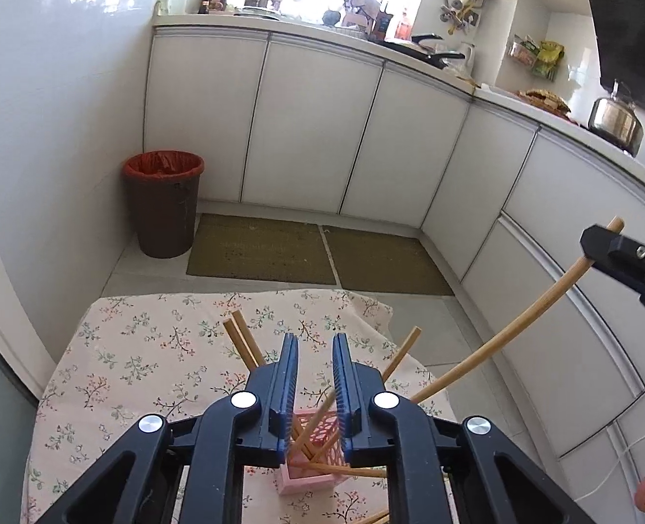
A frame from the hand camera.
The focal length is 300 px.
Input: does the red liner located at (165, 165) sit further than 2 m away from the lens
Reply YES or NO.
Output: NO
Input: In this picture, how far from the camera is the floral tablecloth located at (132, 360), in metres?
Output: The floral tablecloth located at (132, 360) sits about 0.346 m away.
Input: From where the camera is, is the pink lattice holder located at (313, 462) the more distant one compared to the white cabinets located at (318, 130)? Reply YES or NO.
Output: NO
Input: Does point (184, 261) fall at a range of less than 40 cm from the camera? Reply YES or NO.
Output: NO
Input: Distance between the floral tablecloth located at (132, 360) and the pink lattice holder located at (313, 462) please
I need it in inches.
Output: Close to 11.2 in.
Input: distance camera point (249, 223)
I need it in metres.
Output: Depth: 1.178 m.
